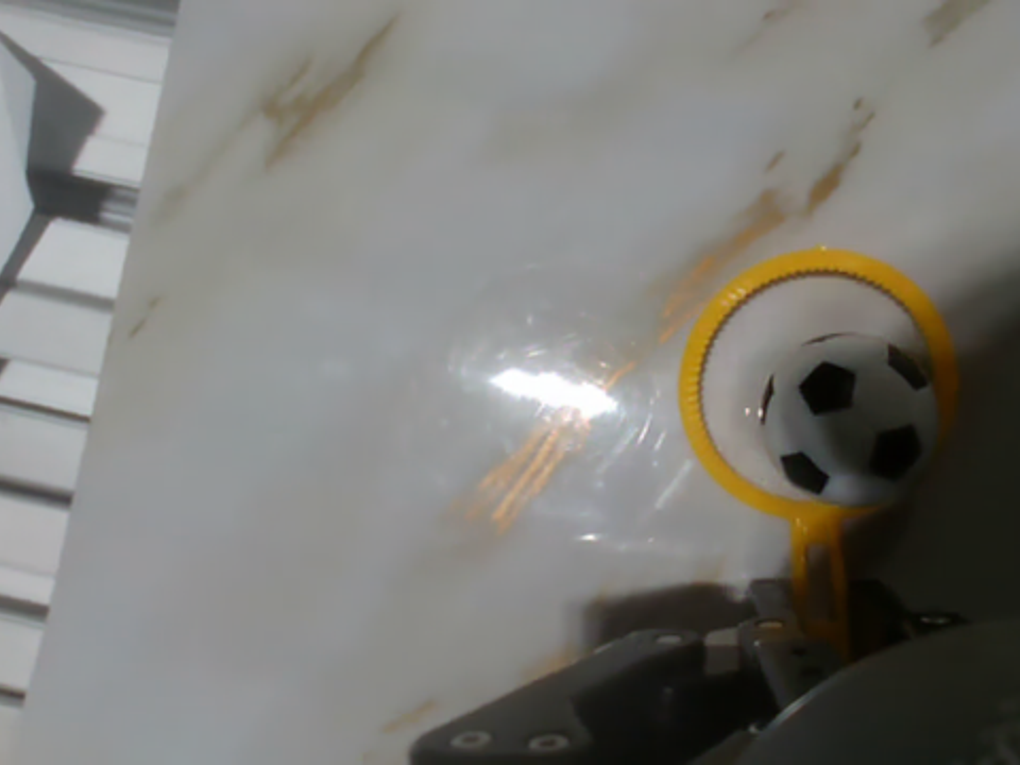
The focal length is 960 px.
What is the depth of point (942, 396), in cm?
21.4
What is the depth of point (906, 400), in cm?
18.2
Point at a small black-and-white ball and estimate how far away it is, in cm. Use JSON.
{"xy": [848, 402], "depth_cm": 18.0}
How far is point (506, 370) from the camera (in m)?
0.216
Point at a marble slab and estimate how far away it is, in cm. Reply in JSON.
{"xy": [466, 183], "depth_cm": 21.7}
